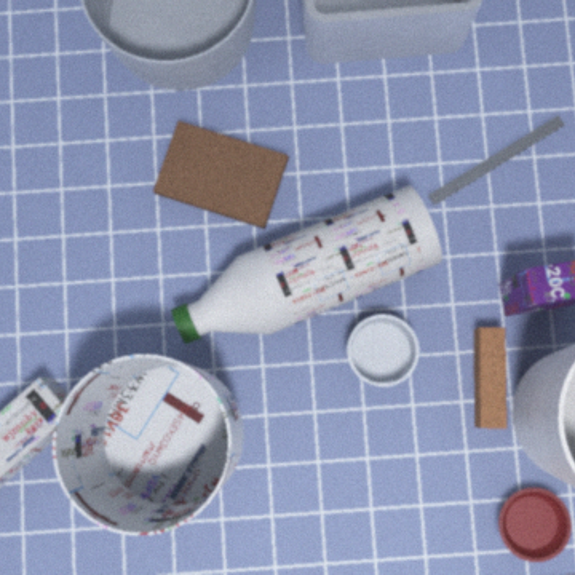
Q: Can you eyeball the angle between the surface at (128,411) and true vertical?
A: 90 degrees
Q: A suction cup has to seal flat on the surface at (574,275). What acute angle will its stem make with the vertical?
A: 0 degrees
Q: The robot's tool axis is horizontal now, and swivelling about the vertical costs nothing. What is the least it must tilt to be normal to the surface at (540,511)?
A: 89 degrees
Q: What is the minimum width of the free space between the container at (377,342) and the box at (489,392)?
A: 4.8 cm
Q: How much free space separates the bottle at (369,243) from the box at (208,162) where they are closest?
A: 2.3 cm
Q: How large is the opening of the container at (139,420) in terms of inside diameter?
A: 11.4 cm
